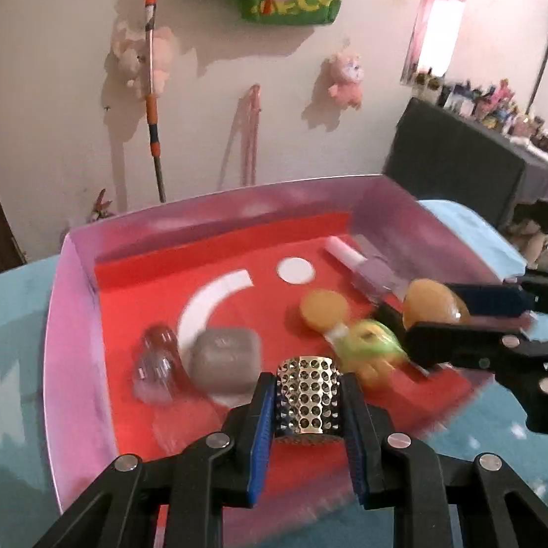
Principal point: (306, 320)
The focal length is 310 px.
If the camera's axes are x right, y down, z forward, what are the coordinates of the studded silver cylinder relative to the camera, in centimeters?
0.1, 3.4, 10.2
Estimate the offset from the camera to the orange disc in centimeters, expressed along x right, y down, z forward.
1.4, 0.3, 23.2
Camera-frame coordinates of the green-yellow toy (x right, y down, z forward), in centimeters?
4.0, 2.6, 19.3
